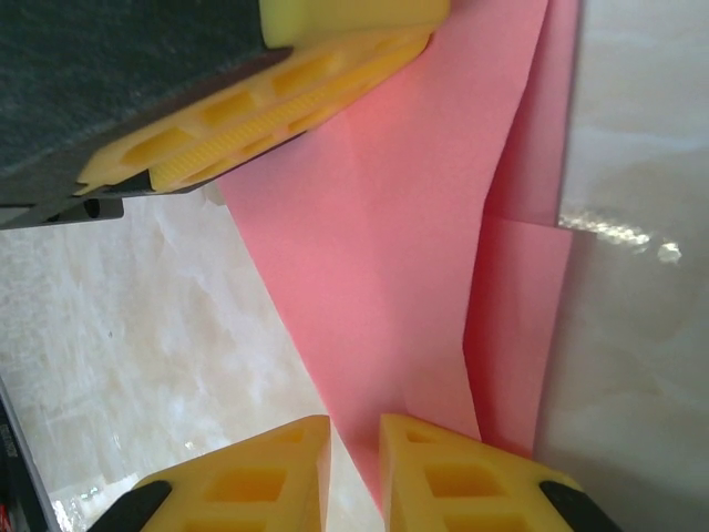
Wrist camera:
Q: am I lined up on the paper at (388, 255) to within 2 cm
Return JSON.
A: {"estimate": false}
